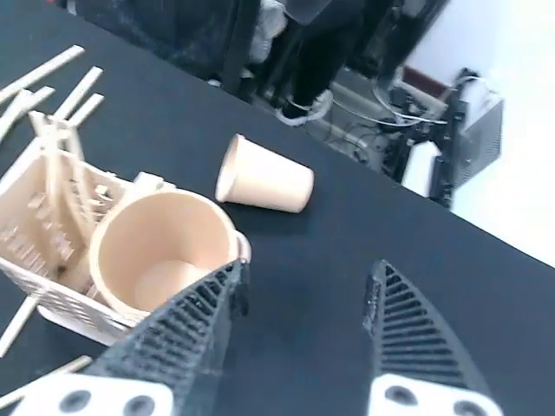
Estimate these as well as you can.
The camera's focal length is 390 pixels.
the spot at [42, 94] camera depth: 43.9 cm
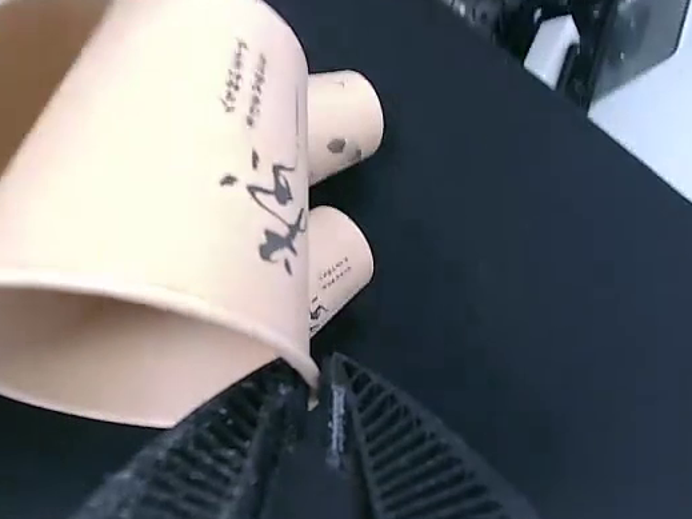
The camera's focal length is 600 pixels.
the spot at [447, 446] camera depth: 10.1 cm
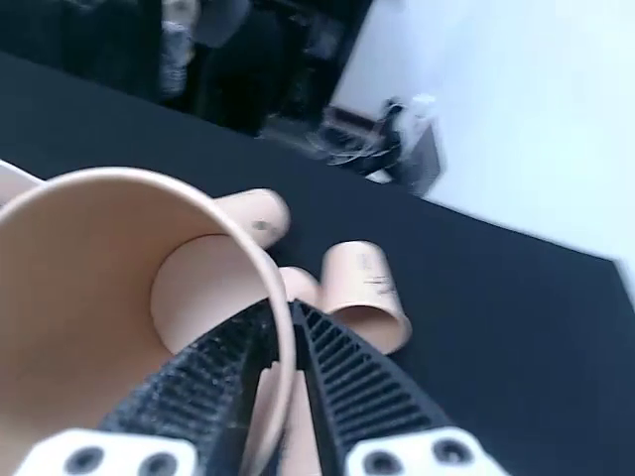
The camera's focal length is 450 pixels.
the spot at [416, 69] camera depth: 153.5 cm
